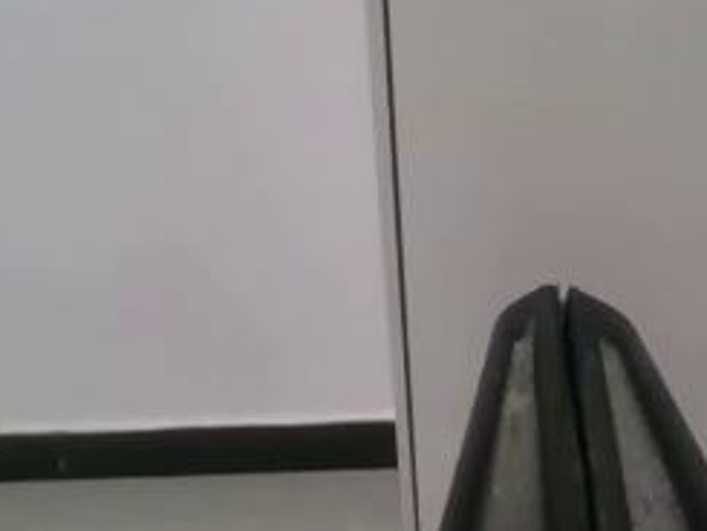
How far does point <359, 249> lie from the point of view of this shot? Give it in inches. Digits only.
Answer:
42
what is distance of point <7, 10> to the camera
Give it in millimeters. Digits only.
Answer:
944
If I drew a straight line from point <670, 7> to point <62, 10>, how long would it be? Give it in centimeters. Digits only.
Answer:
59
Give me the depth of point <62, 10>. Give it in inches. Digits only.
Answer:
37
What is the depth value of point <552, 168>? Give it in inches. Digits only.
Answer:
26
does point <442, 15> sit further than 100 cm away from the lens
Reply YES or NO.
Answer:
NO.
